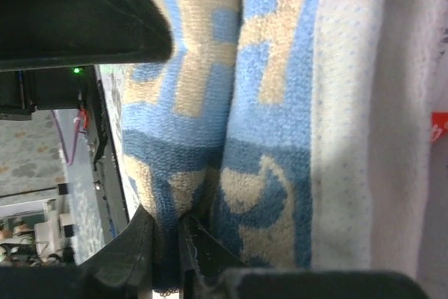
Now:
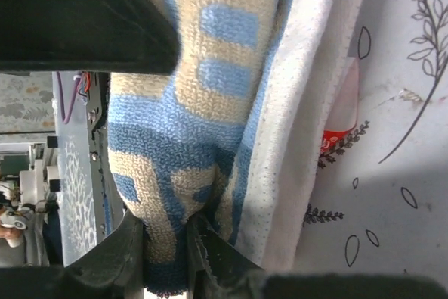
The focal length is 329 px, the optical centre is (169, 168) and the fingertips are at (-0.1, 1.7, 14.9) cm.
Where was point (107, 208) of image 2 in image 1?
[114, 232]
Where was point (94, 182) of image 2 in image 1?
[101, 210]
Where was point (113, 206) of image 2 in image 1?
[119, 227]
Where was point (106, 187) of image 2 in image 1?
[111, 212]
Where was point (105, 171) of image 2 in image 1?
[108, 196]
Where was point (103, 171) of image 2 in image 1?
[107, 197]
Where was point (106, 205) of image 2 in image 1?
[112, 229]
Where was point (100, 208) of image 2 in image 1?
[108, 234]
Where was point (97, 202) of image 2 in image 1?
[105, 230]
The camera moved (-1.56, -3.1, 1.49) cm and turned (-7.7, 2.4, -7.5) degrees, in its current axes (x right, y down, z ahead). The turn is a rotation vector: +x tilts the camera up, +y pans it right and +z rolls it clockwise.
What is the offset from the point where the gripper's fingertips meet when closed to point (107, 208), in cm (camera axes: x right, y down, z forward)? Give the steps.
In image 1: (114, 232)
Lens distortion: small
With the camera's turn undone = (114, 232) rotated by (7.7, -2.4, 7.5) degrees = (96, 179)
Disparity in y = 179 - 208 = -29 px
Pixels from centre = 179 - 168 = 11 px
Depth = (focal length * move down - pixels from centre * move ahead) / disparity = (329 * (-3.1) - 11 * 1.49) / (-29) = (-1019.9 - 16.39) / (-29) = -1036.29 / (-29) = 35.7 cm
Right of the camera = (x - centre x) * depth / focal length = (107 - 169) * 35.7 / 329 = -6.7 cm
Down from the camera = (y - centre y) * depth / focal length = (208 - 168) * 35.7 / 329 = 4.3 cm
From the fingertips = (right, down, depth) - fingertips = (-6.7, 4.3, 35.7) - (-0.1, 1.7, 14.9) = (-6.6, 2.6, 20.8) cm
Between the fingers? no
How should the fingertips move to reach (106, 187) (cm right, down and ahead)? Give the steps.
In image 1: (111, 212)
Lens distortion: small
With the camera's turn undone = (111, 212) rotated by (7.7, -2.4, 7.5) degrees = (95, 159)
Disparity in y = 159 - 187 = -28 px
Pixels from centre = 159 - 168 = -9 px
Depth = (focal length * move down - pixels from centre * move ahead) / disparity = (329 * (-3.1) - (-9) * 1.49) / (-28) = (-1019.9 - (-13.41)) / (-28) = -1006.49 / (-28) = 35.9 cm
Right of the camera = (x - centre x) * depth / focal length = (106 - 169) * 35.9 / 329 = -6.9 cm
Down from the camera = (y - centre y) * depth / focal length = (187 - 168) * 35.9 / 329 = 2.1 cm
From the fingertips = (right, down, depth) - fingertips = (-6.9, 2.1, 35.9) - (-0.1, 1.7, 14.9) = (-6.8, 0.4, 21.0) cm
Between the fingers? no
